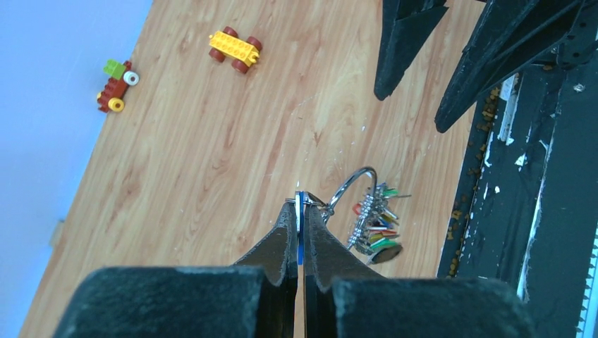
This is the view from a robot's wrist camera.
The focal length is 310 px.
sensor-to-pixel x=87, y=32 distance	60.6 centimeters
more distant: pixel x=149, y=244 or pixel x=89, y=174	Pixel x=89, y=174
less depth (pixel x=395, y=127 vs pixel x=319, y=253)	Pixel x=319, y=253
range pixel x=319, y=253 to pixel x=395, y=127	37.0 centimeters
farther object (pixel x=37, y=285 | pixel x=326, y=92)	Pixel x=37, y=285
